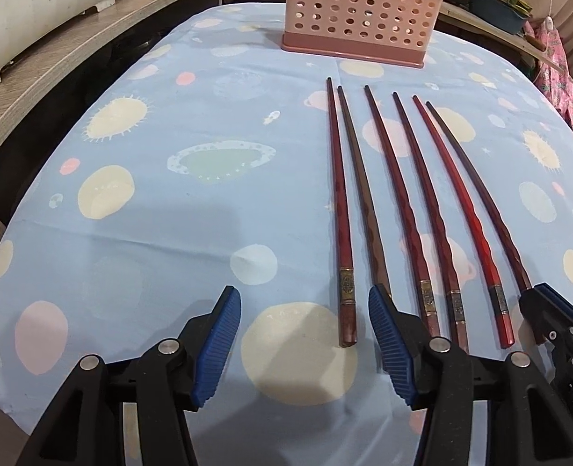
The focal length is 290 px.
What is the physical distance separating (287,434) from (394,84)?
308 millimetres

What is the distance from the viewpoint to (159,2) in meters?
0.277

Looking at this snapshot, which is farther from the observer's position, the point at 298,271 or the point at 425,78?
the point at 425,78

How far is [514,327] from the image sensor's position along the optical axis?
0.128m

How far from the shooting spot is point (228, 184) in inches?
6.96

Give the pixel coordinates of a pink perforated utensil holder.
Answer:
(356,11)

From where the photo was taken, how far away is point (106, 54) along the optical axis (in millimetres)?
450

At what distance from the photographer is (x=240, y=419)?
0.107 m

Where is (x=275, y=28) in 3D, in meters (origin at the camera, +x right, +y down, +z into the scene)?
(-0.020, -0.290, 0.335)

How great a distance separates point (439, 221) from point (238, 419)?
0.524 feet

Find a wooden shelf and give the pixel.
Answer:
(45, 65)

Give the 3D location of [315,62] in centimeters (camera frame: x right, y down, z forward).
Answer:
(2.9, -18.4, 27.2)

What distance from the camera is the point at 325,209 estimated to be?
0.557 ft

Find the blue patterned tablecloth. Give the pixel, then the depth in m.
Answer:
[153,210], 0.164 m

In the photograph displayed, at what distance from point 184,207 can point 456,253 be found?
169 mm

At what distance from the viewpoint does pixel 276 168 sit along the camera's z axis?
0.186m

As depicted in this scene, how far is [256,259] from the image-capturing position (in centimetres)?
15.1

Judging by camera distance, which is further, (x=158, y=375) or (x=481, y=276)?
(x=481, y=276)

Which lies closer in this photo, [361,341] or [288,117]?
[361,341]

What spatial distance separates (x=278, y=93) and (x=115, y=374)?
0.237 m
